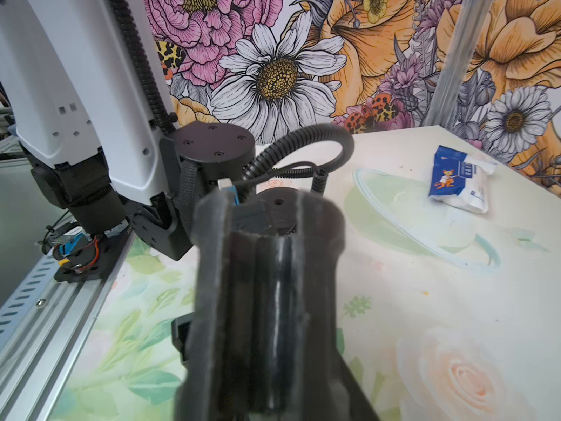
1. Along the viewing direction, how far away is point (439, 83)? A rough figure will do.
62 cm
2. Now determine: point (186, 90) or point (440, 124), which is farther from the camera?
point (440, 124)
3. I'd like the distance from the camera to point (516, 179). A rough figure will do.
43 cm
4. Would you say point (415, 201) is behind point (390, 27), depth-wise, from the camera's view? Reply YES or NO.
NO
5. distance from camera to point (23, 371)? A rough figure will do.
24 cm
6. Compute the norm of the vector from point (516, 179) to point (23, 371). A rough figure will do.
75 cm
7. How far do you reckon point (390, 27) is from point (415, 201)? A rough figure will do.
39 cm
